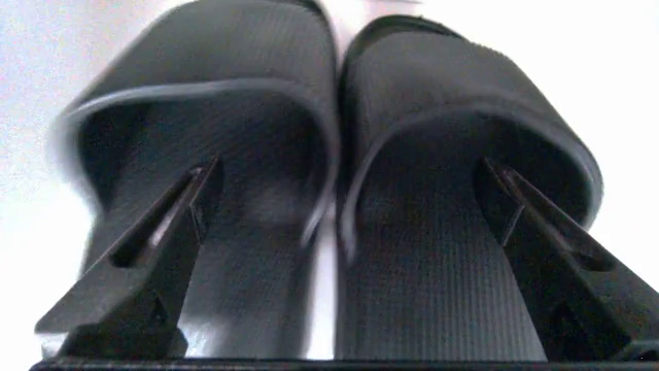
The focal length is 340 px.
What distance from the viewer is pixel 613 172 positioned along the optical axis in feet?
0.599

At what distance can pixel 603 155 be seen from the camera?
0.185 m

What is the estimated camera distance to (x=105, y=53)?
6.74 inches

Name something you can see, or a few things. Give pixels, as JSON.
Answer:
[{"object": "black slippers", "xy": [443, 257]}]
